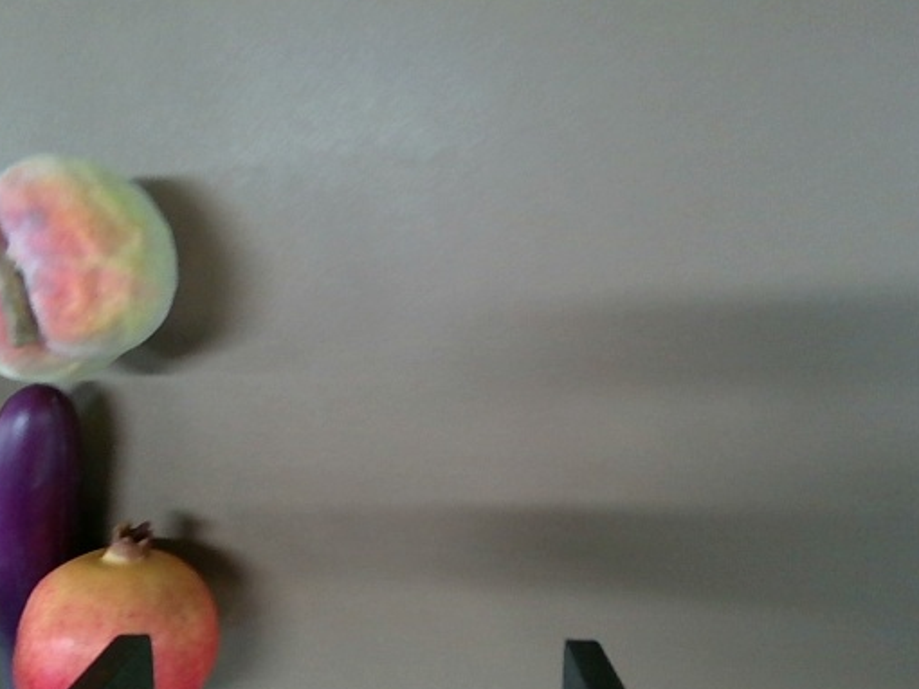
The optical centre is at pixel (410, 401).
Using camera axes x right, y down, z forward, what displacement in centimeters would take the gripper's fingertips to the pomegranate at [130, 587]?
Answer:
(-9.5, 1.1, 10.0)
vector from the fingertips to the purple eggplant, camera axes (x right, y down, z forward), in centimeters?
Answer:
(-13.9, -3.6, 11.0)
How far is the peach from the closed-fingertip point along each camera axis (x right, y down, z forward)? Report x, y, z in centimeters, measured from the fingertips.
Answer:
(-10.2, -10.3, 5.4)
